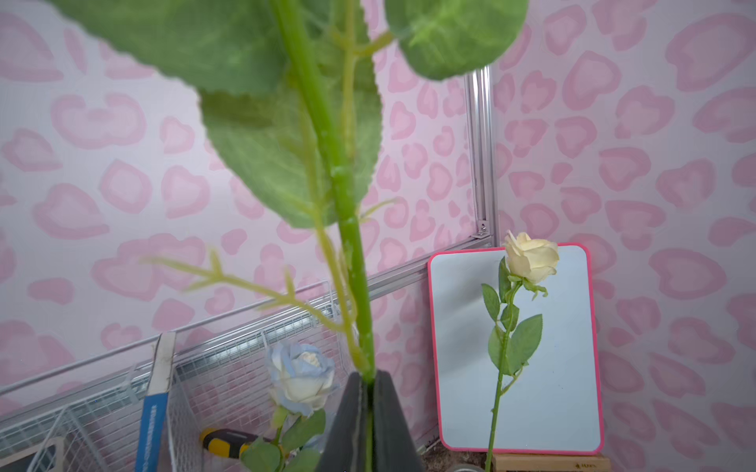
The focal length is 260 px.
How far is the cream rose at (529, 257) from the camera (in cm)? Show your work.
Actual span ≈ 4.7 cm
Edge pixels: (523, 277), (536, 239)
Apparent span = √((536 − 523)² + (277 − 239)²) = 40 px
Distance = focal length × actual span / apparent span = 260 × 4.7 / 40 = 30.6 cm
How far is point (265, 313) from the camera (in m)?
0.413
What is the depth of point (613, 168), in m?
0.409
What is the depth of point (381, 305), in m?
0.495
